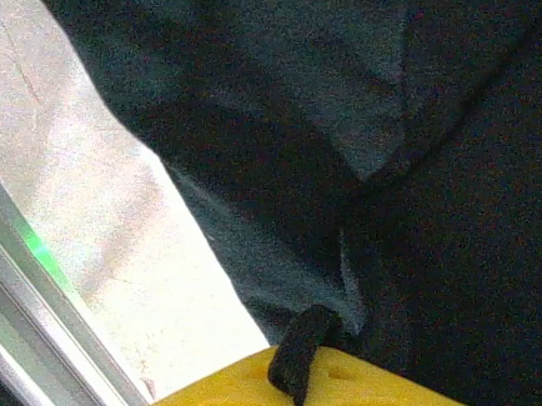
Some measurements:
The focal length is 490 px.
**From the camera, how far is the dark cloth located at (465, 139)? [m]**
0.135 m

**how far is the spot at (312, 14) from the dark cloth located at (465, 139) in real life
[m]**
0.055 m

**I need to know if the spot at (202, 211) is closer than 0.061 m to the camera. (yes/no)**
no

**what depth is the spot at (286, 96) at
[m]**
0.133 m

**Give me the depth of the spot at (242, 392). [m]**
0.073 m

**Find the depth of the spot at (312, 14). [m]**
0.120 m

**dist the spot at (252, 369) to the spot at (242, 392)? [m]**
0.008 m

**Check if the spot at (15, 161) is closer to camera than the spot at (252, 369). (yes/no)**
no

